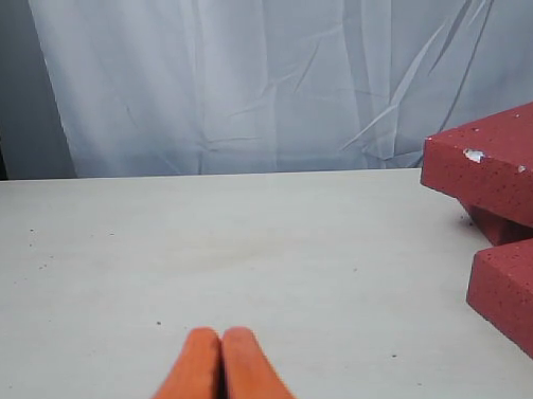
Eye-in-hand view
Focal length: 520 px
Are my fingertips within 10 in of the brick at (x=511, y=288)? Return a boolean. False
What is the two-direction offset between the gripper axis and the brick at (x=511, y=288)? Right: 8.2 in, down: 3.8 in
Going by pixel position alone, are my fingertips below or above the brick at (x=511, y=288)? Below
